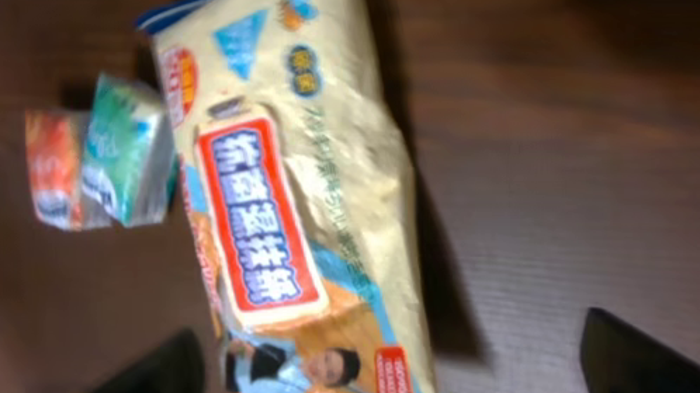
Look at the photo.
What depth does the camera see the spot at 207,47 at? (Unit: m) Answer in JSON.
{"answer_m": 0.20}
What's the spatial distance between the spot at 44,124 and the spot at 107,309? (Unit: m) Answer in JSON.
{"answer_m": 0.14}
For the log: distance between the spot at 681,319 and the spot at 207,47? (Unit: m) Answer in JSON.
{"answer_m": 0.22}
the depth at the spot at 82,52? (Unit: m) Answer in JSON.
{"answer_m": 0.31}
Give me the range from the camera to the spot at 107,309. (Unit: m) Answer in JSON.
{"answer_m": 0.34}
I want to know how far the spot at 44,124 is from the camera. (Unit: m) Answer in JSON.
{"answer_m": 0.29}
